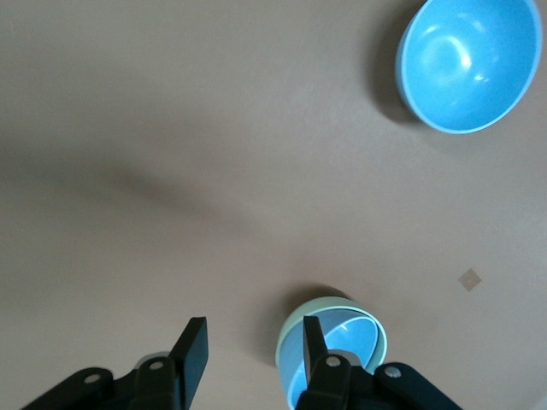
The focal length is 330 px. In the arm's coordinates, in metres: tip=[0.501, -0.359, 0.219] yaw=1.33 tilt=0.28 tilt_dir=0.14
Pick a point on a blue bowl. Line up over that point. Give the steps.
Blue bowl: pixel (467, 53)
Spot straight below the gripper: (244, 195)
Gap right in the picture: about 0.235 m
Gap up in the picture: about 0.144 m
Picture right, in the arm's axes = (cos(yaw), sin(yaw)) = (cos(1.33), sin(1.33)) = (0.238, 0.971)
Picture up, in the arm's axes = (-sin(yaw), cos(yaw)) = (-0.971, 0.238)
Move = gap right * picture right + gap up * picture up = 0.235 * (0.238, 0.971) + 0.144 * (-0.971, 0.238) = (-0.084, 0.262) m
Goal = tip + move = (0.501, -0.359) + (-0.084, 0.262) = (0.417, -0.097) m
Length of the move = sqrt((-0.084)^2 + 0.262^2) = 0.275 m
Lined up before the move (within 0.02 m)? 0.275 >= 0.02, so no
